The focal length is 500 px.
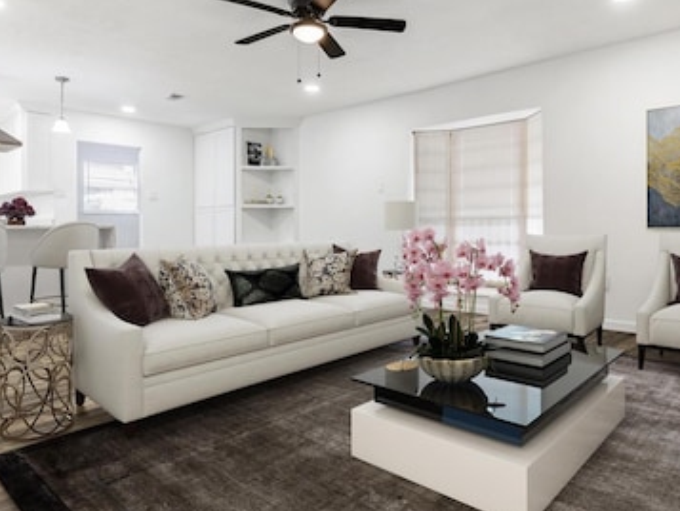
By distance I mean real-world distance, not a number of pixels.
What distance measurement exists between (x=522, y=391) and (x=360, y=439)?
27.9 inches

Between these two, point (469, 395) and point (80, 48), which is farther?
point (80, 48)

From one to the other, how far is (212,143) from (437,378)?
22.7ft

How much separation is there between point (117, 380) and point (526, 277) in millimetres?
3180

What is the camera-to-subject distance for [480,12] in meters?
3.73

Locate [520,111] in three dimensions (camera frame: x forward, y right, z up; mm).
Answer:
(5128, 1946, 1542)

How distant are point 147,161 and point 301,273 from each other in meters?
5.30

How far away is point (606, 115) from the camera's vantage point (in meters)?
4.41

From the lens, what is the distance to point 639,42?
417 centimetres

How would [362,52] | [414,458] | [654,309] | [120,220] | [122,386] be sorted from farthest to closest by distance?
1. [120,220]
2. [362,52]
3. [654,309]
4. [122,386]
5. [414,458]

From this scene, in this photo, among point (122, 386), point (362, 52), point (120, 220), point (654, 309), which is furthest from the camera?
point (120, 220)

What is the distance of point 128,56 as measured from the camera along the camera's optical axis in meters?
4.94

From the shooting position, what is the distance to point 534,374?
2.16m

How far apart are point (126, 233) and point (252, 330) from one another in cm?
591

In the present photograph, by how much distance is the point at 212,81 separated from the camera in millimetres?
5778

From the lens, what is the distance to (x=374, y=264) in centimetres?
420

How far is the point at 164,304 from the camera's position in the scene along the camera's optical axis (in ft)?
10.0

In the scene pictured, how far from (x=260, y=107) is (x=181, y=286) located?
4.61 meters

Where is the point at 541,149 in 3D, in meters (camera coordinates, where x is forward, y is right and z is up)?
(4.93, 2.09, 1.09)

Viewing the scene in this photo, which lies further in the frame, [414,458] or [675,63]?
[675,63]

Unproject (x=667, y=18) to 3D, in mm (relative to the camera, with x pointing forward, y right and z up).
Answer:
(3710, 2620, 1894)

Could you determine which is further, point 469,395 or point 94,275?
point 94,275

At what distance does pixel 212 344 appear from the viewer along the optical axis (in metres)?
2.75
